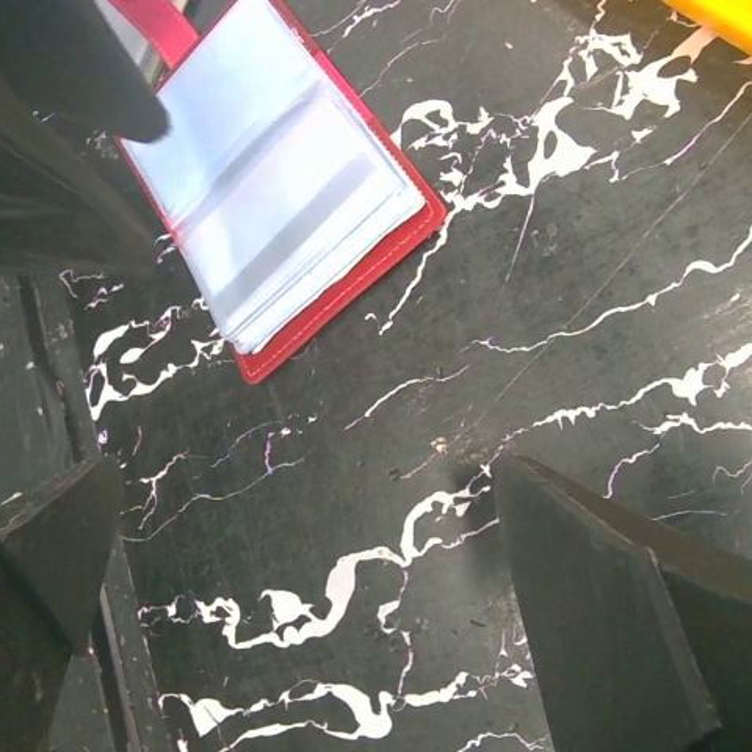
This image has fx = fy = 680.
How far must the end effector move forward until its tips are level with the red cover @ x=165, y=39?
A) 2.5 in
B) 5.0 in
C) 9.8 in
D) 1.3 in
C)

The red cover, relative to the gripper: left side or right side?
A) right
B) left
B)

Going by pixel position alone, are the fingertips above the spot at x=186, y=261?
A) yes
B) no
B)

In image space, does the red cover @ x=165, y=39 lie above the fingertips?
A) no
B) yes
B)

